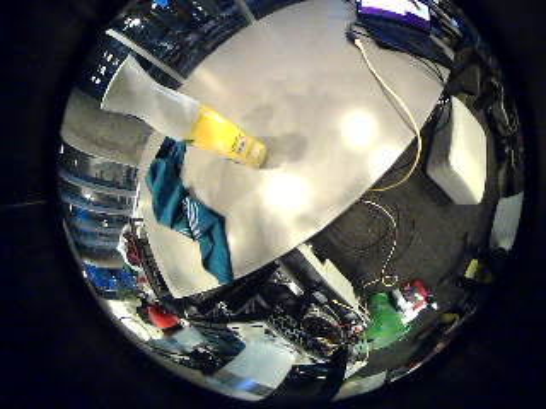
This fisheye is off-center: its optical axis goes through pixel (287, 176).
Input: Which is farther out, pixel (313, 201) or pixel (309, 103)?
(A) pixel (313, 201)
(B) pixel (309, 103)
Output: (B)
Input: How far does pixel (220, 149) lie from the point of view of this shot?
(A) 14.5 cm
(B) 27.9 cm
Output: (A)
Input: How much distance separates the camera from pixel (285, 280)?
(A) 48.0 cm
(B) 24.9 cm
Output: (A)
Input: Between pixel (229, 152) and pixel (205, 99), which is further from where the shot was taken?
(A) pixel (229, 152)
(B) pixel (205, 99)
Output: (B)
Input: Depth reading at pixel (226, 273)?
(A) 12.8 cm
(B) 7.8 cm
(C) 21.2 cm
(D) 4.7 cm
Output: (C)
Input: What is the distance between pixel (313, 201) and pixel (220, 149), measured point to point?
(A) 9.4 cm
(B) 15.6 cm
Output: (B)
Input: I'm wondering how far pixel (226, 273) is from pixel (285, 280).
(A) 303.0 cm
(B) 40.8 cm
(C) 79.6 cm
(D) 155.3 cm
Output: (B)
